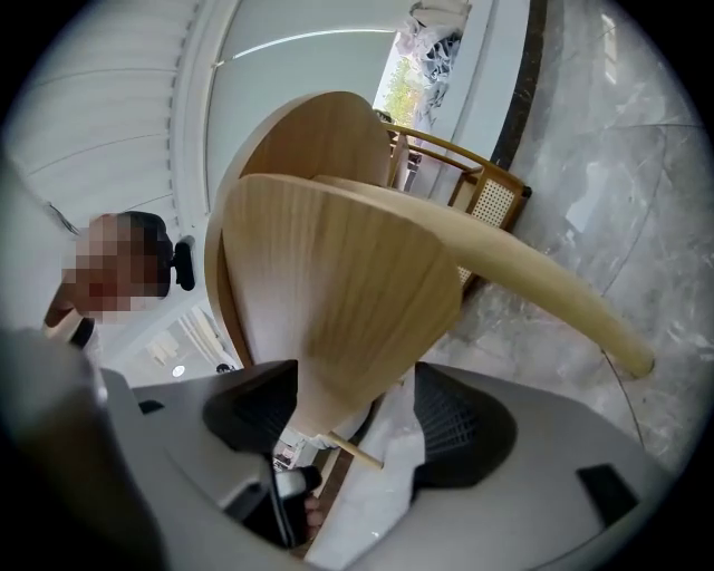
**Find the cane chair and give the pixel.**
(490, 194)

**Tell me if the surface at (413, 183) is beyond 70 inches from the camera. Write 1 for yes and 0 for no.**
0

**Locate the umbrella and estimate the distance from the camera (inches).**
The camera can't see the umbrella from here.

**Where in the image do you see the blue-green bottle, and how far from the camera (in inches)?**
I can't answer that: there isn't a blue-green bottle in the photo.

